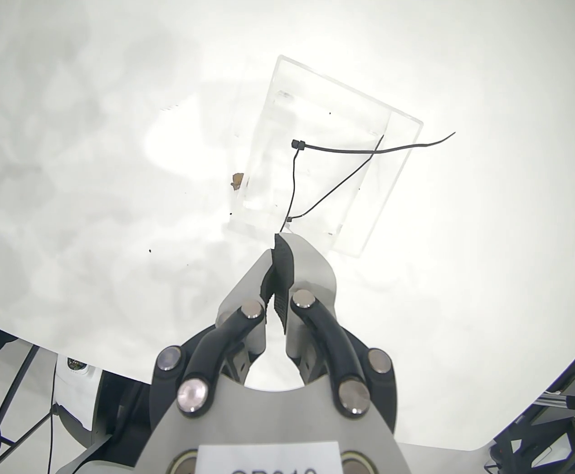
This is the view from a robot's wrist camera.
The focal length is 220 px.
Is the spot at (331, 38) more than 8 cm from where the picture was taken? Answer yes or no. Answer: Yes.
